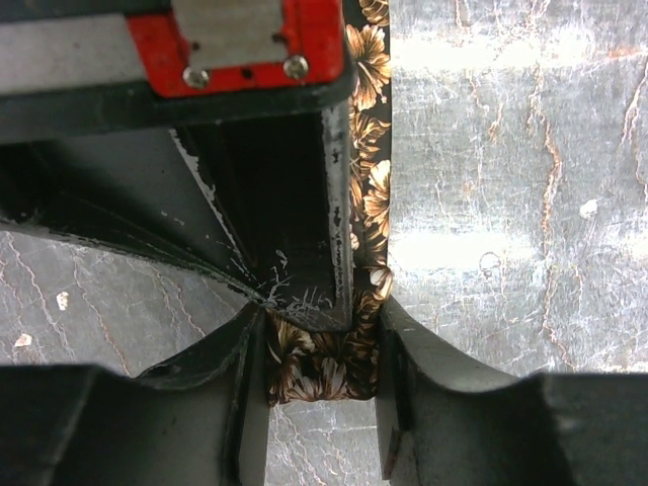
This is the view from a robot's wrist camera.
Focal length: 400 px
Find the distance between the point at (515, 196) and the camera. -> Looks like 14.5 cm.
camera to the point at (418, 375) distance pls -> About 7.0 cm from the camera.
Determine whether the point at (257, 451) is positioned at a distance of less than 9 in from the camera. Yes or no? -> yes
